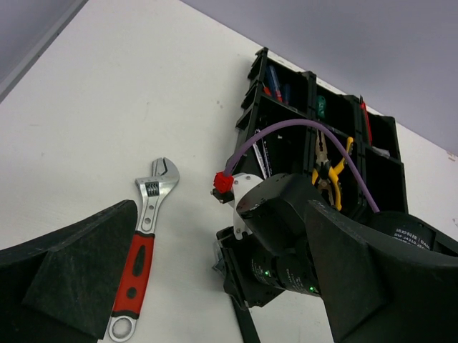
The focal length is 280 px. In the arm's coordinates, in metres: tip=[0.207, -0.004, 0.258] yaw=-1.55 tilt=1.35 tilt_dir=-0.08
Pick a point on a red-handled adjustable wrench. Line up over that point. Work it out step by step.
Red-handled adjustable wrench: at (139, 257)
Spot straight below the gripper: (149, 267)
Offset right in the picture ≈ -0.014 m
Offset up in the picture ≈ 0.011 m
Picture right, in the arm's axes = (cos(yaw), sin(yaw)) = (cos(-1.55), sin(-1.55)) = (0.021, -1.000)
Picture up, in the arm's axes = (-sin(yaw), cos(yaw)) = (1.000, 0.021)
Move = offset right × picture right + offset up × picture up = -0.014 × (0.021, -1.000) + 0.011 × (1.000, 0.021) = (0.011, 0.014) m
Target = tip + move = (0.207, -0.004) + (0.011, 0.014) = (0.218, 0.010) m
Length of the move = √(0.011² + 0.014²) = 0.018 m
Already lined up (within 0.02 m)? 0.018 < 0.02, so yes
